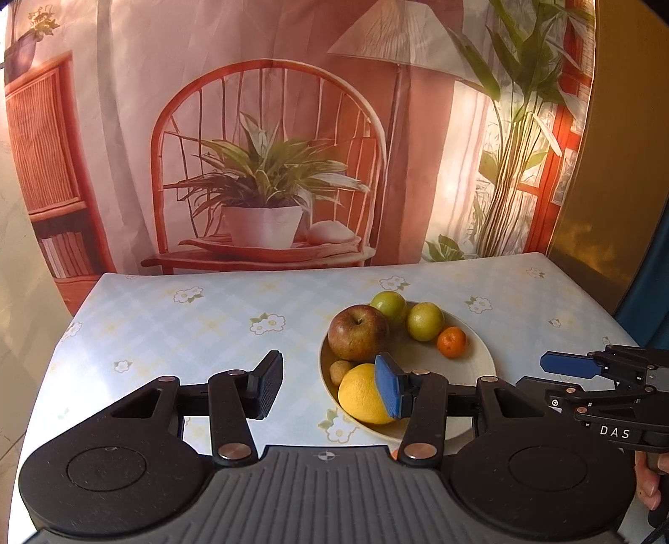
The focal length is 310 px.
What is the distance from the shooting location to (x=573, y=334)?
38.2 cm

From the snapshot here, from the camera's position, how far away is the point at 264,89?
0.411m

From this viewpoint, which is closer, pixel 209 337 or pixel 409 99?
pixel 209 337

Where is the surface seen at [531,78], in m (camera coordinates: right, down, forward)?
(0.393, -0.389, 0.447)

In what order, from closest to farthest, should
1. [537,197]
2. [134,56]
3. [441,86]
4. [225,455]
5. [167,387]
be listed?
[225,455] < [167,387] < [134,56] < [441,86] < [537,197]

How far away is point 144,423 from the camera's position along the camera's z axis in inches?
2.38

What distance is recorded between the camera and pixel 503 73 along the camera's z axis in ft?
1.454

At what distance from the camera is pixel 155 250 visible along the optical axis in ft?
1.770

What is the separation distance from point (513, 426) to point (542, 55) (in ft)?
2.306

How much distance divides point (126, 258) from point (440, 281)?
57.8 cm

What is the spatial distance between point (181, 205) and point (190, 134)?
0.427 feet

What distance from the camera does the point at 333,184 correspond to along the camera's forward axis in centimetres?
52.4

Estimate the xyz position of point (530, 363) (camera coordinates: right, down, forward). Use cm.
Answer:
(25.6, 11.6, 34.0)

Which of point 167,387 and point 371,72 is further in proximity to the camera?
point 371,72

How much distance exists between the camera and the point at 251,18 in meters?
0.338

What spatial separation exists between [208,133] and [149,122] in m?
0.103

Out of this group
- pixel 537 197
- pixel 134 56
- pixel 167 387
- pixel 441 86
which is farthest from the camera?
pixel 537 197

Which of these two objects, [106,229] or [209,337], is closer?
[209,337]

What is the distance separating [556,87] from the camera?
0.456 m

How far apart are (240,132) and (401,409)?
0.465 m

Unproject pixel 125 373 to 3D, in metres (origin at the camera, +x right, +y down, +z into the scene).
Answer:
(-0.243, 0.116, 0.295)

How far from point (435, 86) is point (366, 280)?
1.153ft

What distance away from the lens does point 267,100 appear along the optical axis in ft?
1.386
